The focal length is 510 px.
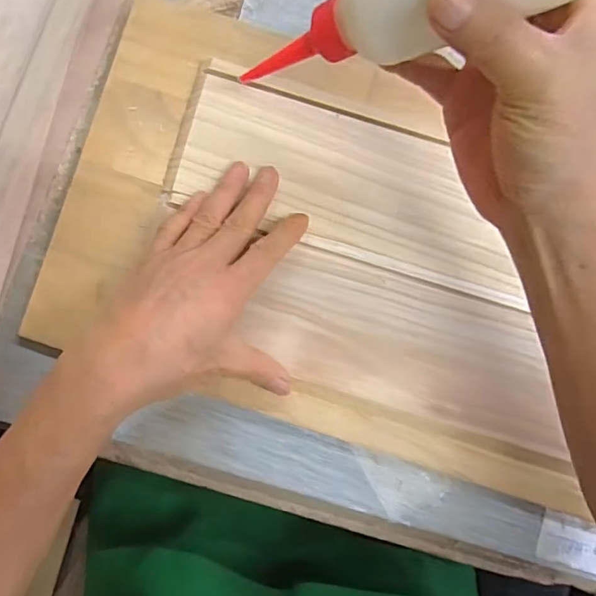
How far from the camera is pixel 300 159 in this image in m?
0.349

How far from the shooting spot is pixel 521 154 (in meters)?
0.241

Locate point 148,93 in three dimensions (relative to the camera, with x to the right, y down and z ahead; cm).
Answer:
(-10.5, -13.9, 34.5)

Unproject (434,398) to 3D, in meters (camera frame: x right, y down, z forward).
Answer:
(0.086, 0.068, 0.351)

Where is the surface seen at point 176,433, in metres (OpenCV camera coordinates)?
(-0.084, 0.092, 0.330)

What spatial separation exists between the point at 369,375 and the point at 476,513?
4.96 inches

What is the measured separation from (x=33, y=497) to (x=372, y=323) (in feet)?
0.737

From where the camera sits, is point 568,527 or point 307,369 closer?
point 307,369

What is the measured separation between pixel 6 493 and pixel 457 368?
279 millimetres

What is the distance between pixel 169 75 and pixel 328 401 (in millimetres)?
245

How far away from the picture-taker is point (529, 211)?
256 millimetres

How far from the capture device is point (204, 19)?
353 mm

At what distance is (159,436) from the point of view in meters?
0.329

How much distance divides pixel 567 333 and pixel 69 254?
0.947 ft

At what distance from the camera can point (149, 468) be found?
332 mm

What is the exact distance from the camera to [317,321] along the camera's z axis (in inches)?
13.21

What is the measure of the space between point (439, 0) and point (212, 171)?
16.4 centimetres

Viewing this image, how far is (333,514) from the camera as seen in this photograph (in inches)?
13.86

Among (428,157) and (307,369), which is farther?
(428,157)

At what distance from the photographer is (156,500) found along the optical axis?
408mm
